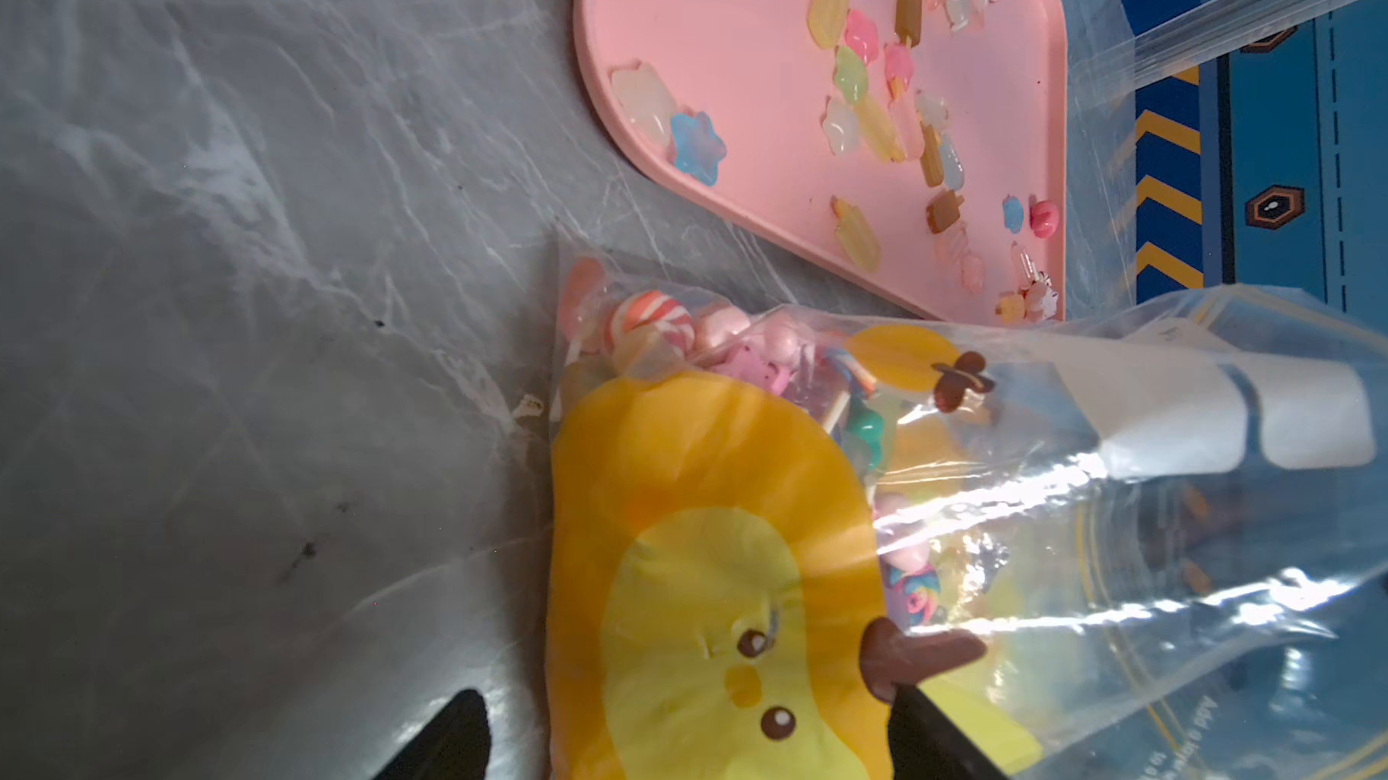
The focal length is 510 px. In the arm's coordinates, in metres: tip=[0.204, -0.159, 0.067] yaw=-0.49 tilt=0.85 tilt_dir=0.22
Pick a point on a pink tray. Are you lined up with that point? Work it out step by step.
Pink tray: at (719, 33)
Where the gripper would land if lowered straight down: (636, 682)
Gap right in the image ≈ 0.052 m
Gap up in the image ≈ 0.177 m
Image right, in the arm's axes = (cos(yaw), sin(yaw)) = (cos(-0.49), sin(-0.49)) = (0.882, -0.471)
Image up, in the arm's axes = (-sin(yaw), cos(yaw)) = (0.471, 0.882)
Move = gap right * image right + gap up * image up = 0.052 * (0.882, -0.471) + 0.177 * (0.471, 0.882) = (0.129, 0.132) m
Goal = tip + move = (0.204, -0.159) + (0.129, 0.132) = (0.333, -0.027) m
Length of the move = sqrt(0.129^2 + 0.132^2) = 0.185 m
Lined up (within 0.02 m)? 0.185 >= 0.02, so no
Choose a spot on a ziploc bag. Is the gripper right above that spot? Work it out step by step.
Ziploc bag: at (1084, 527)
Where the gripper would land if lowered straight down: (636, 682)
Gap right in the image ≈ 0.082 m
Gap up in the image ≈ 0.029 m
Image right, in the arm's axes = (cos(yaw), sin(yaw)) = (cos(-0.49), sin(-0.49)) = (0.882, -0.471)
Image up, in the arm's axes = (-sin(yaw), cos(yaw)) = (0.471, 0.882)
Move = gap right * image right + gap up * image up = 0.082 * (0.882, -0.471) + 0.029 * (0.471, 0.882) = (0.086, -0.013) m
Goal = tip + move = (0.204, -0.159) + (0.086, -0.013) = (0.290, -0.172) m
Length of the move = sqrt(0.086^2 + (-0.013)^2) = 0.087 m
Lined up (within 0.02 m)? 0.087 >= 0.02, so no
